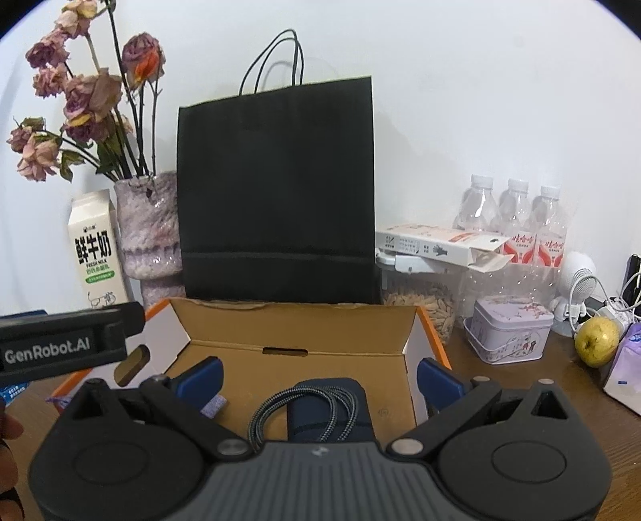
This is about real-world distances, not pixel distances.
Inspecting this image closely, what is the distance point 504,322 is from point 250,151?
361 millimetres

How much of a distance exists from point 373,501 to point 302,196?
31.2cm

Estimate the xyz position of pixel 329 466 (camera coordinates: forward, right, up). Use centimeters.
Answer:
(5.0, 0.2, -3.4)

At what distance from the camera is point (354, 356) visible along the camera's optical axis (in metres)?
0.36

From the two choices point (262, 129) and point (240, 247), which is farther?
point (240, 247)

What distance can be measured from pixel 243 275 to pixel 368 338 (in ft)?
0.57

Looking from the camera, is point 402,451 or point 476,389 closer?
point 402,451

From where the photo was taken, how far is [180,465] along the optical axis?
1.81 inches

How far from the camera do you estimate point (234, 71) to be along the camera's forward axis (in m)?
0.37

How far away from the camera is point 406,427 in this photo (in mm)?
253

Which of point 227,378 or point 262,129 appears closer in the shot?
point 262,129

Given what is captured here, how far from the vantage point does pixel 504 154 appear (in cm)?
35.5

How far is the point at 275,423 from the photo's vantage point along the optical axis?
0.26 m

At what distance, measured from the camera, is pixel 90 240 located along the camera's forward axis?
336 millimetres

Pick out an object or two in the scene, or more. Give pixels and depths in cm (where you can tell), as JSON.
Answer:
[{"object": "small tin", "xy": [509, 329], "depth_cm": 30.6}, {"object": "yellow-green fruit", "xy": [597, 341]}, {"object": "clear grain container", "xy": [437, 294]}, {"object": "coiled braided cable", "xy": [305, 413]}]

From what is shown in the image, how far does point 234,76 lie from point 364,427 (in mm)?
503

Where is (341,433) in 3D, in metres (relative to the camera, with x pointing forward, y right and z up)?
(0.205, 0.015, -0.108)

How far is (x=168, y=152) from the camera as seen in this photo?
43.0cm
